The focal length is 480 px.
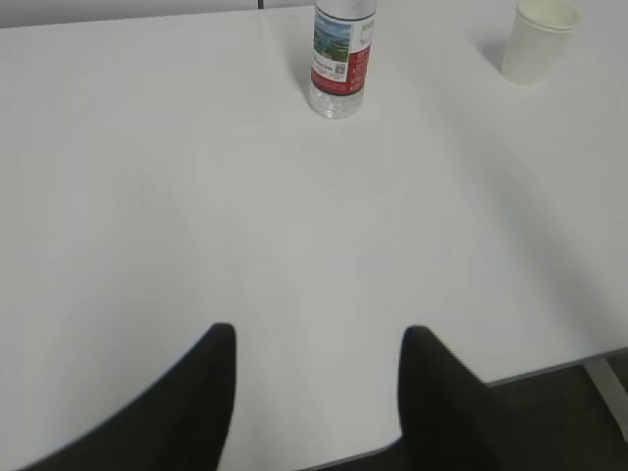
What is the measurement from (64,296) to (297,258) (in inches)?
7.48

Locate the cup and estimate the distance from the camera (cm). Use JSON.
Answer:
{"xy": [538, 39], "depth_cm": 55.5}

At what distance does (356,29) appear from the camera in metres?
0.46

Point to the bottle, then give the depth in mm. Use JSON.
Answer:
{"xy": [340, 61], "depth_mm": 482}

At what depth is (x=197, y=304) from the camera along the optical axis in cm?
38.9

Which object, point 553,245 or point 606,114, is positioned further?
point 606,114

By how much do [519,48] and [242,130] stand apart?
0.35 meters

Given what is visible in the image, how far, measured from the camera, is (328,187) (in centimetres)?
47.6

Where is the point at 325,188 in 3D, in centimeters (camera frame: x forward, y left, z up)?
(47.5, -1.1, 3.0)

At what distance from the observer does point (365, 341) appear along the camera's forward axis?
37.5cm

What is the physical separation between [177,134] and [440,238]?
291mm

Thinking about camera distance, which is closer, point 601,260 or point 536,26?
point 601,260

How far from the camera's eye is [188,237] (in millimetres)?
430

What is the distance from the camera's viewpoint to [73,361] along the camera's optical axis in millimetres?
356

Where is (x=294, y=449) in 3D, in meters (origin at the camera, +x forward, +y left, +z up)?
(0.325, 0.013, -0.154)

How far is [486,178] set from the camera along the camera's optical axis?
49.5 centimetres

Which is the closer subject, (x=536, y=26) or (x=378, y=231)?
(x=378, y=231)

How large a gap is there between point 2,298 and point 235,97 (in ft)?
1.02

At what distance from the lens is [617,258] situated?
43.8 cm
